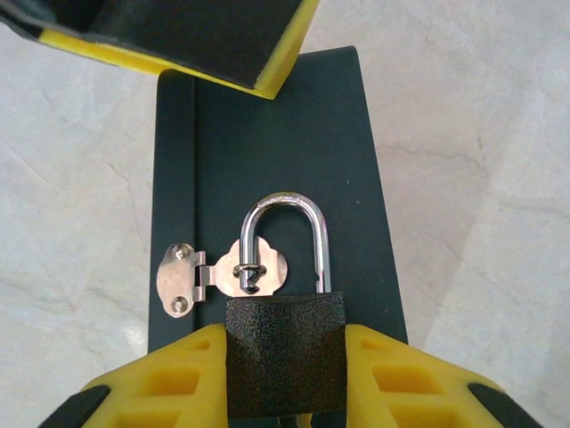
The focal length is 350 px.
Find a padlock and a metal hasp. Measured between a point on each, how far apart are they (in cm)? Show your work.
Padlock: pixel (286, 357), depth: about 8.5 cm
Metal hasp: pixel (250, 271), depth: about 10.4 cm
Gap across the image: about 2.1 cm
Depth gap = 10.4 - 8.5 = 1.9 cm
Straight-line distance = sqrt(gap across the image^2 + depth gap^2) = sqrt(2.1^2 + 1.9^2) = 2.8 cm
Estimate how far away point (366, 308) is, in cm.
10.4
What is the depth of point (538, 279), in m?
0.205
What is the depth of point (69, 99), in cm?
31.2
